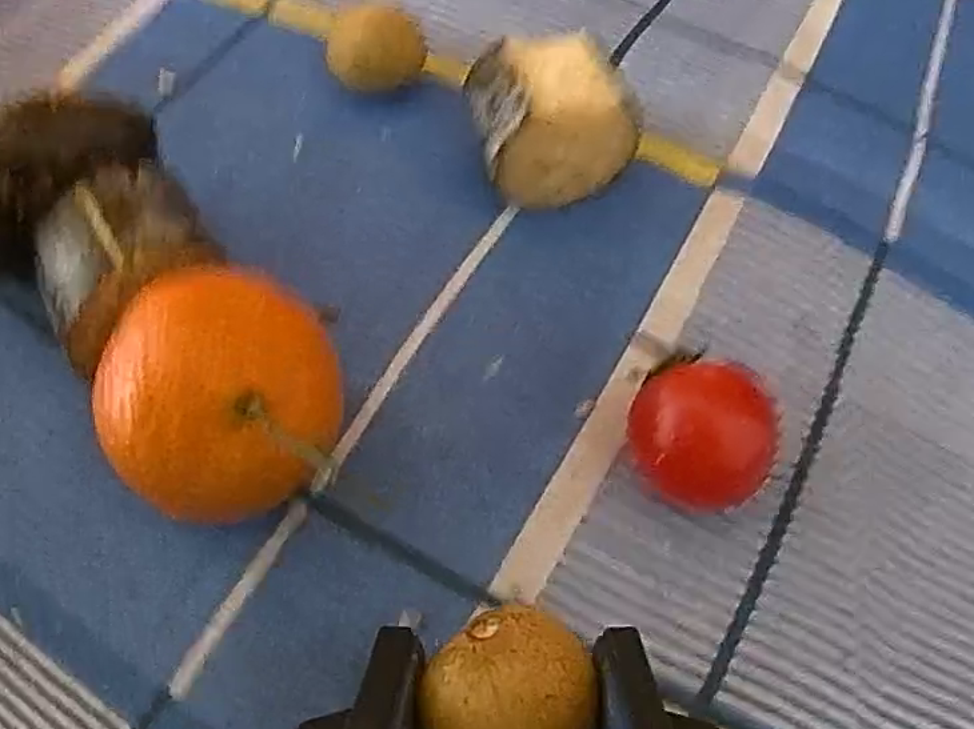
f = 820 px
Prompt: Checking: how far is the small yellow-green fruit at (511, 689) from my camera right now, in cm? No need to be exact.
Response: approx. 11cm

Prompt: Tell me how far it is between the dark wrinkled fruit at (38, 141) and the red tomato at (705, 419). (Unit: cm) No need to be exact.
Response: approx. 13cm

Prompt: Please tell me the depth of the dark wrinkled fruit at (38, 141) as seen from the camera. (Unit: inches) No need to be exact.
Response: approx. 5in

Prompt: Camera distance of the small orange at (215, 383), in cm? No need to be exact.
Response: approx. 12cm

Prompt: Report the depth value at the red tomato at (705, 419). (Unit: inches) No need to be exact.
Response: approx. 5in

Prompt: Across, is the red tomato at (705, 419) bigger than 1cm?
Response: yes

